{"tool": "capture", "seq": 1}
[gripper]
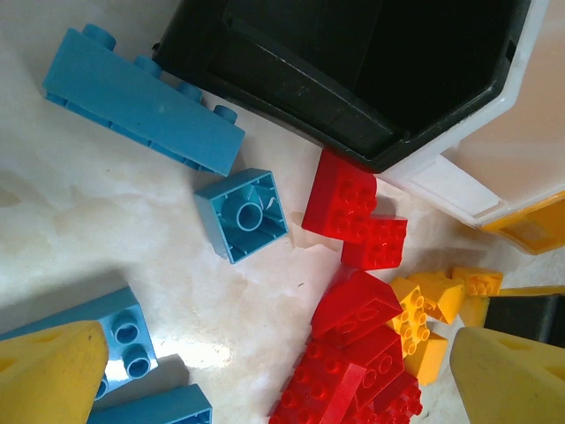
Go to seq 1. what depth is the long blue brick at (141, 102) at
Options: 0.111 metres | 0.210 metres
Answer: 0.111 metres
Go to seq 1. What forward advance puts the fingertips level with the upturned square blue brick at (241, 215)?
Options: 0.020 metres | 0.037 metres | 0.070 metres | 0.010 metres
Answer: 0.070 metres
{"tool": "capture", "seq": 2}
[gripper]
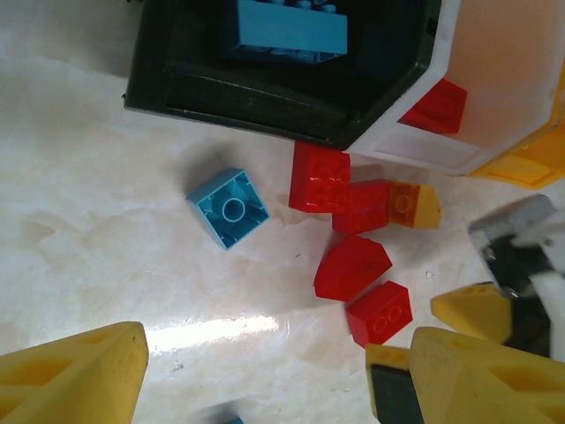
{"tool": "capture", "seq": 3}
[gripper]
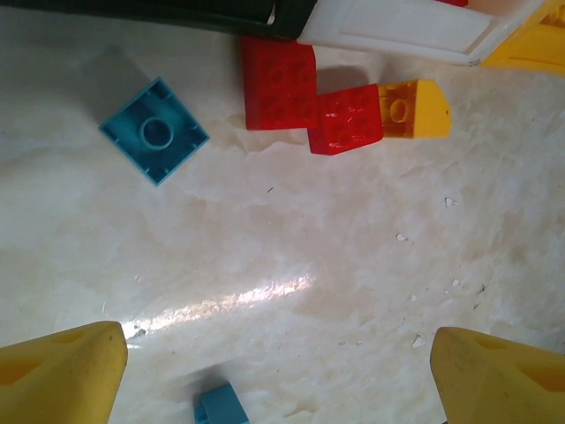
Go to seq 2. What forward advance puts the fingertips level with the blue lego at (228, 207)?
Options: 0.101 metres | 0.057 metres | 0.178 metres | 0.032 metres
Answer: 0.101 metres
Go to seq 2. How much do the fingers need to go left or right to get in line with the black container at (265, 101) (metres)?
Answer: 0.007 metres left
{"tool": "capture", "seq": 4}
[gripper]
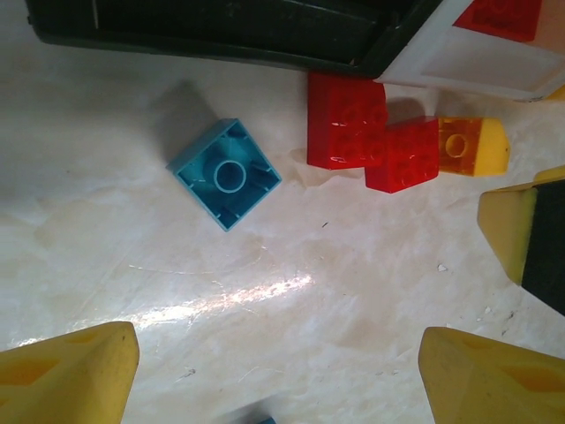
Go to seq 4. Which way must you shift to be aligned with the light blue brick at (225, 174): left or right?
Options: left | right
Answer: left
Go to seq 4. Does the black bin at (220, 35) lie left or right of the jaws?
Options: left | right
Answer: left
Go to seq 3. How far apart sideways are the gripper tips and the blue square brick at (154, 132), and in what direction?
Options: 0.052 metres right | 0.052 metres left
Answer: 0.052 metres left
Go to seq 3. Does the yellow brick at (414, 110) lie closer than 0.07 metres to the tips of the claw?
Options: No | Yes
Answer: No
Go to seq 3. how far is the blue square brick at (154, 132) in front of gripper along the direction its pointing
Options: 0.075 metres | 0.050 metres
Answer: 0.075 metres
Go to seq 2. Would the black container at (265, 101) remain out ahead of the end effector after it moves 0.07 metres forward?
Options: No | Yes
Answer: Yes
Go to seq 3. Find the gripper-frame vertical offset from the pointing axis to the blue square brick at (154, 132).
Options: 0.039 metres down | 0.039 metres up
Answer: 0.039 metres up
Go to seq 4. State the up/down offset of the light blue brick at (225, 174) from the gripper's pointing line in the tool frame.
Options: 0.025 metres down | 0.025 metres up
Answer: 0.025 metres up
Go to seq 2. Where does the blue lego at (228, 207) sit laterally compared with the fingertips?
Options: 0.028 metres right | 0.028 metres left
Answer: 0.028 metres left
